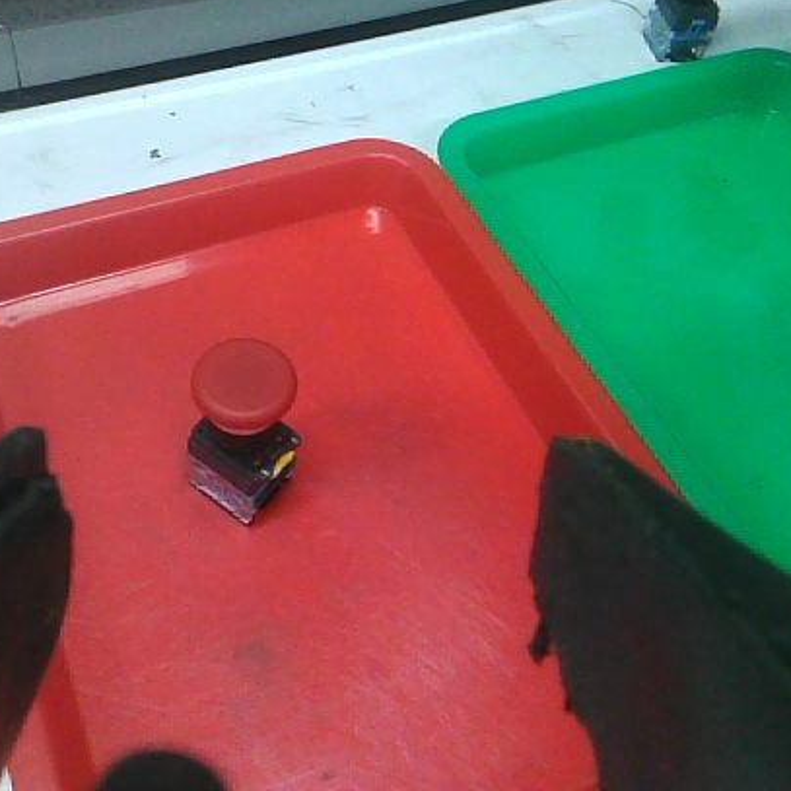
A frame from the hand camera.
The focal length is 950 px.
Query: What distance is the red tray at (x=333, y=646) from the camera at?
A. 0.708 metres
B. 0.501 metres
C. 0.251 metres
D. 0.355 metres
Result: D.
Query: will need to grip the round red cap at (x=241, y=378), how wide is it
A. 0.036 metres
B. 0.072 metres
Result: A.
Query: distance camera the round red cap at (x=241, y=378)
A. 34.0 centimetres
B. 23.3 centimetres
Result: A.
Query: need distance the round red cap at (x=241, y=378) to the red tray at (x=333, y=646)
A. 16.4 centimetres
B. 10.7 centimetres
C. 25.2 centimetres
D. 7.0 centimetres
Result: B.
